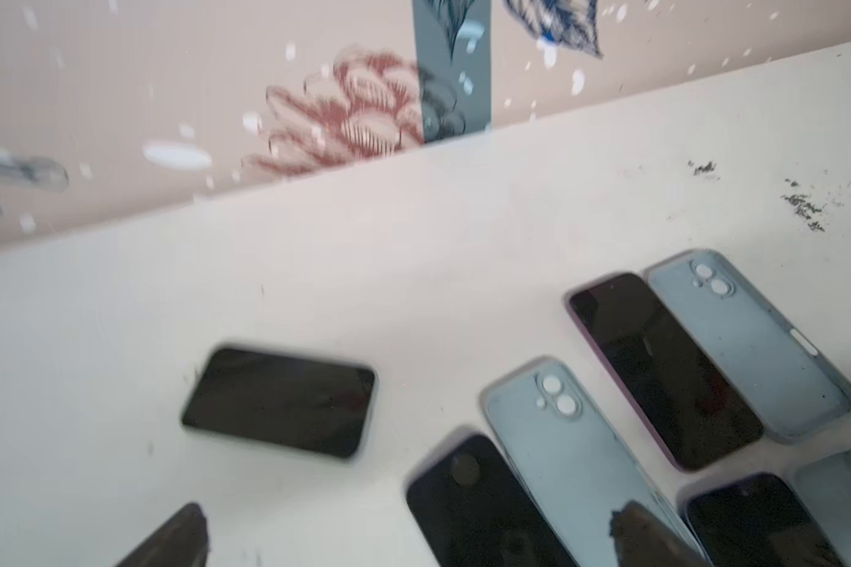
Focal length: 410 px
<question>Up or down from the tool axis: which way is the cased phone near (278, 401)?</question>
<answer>Shift down.</answer>
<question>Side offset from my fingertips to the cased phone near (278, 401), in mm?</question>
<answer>Roughly 103 millimetres to the left.</answer>
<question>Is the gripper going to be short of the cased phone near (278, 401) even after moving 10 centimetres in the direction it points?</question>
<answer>Yes.</answer>
